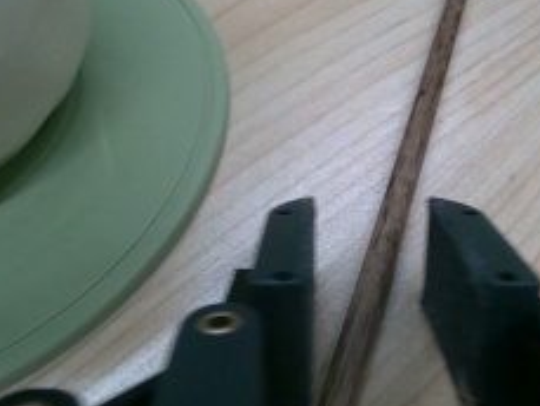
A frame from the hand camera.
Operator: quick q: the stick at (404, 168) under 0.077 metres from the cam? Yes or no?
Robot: no
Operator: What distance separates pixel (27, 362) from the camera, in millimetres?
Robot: approx. 103 millimetres
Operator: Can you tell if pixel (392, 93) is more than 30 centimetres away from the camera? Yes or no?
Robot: no
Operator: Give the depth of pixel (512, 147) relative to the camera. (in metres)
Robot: approx. 0.126 metres
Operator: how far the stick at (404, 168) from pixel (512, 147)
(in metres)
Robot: approx. 0.029 metres
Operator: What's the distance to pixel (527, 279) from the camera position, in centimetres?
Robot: approx. 6.9 centimetres
